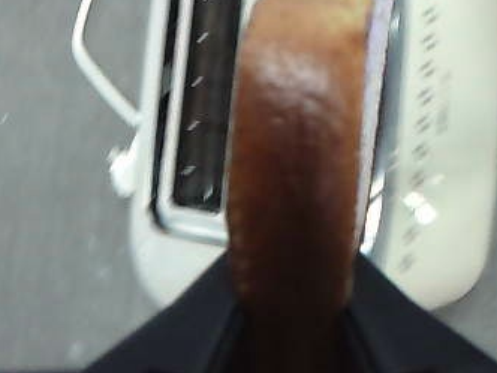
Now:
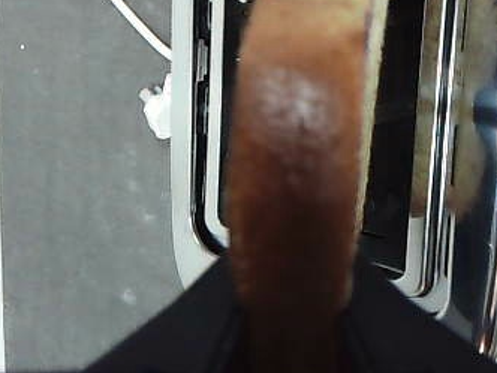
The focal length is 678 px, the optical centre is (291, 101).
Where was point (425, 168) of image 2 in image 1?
hidden
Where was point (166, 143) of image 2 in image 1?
[128, 201]
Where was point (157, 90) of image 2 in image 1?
[124, 153]
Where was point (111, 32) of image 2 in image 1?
[88, 105]
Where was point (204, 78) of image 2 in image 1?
[167, 97]
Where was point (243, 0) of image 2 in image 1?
[202, 39]
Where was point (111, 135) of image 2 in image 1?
[77, 199]
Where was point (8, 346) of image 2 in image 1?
out of view
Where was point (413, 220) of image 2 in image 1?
hidden
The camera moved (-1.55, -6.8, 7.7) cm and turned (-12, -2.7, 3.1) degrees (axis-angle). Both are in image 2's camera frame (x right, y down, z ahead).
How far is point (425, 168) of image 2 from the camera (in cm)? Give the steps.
In image 1: hidden, so can't triangulate
Estimated depth ≈ 22.6 cm
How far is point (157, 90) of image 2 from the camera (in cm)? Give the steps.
In image 1: (124, 153)
Lens distortion: small
With the camera's turn undone = (124, 153) rotated by (12, 2.7, -3.1) degrees = (156, 19)
Shift in y = 19 - 90 = -71 px
Pixels from centre = 19 - 101 = -82 px
Depth = (focal length · move down - pixels from centre · move ahead) / shift = (678 · (-6.8) - (-82) · 7.7) / (-71) = (-4610.4 - (-631.4)) / (-71) = -3979 / (-71) = 56.0 cm
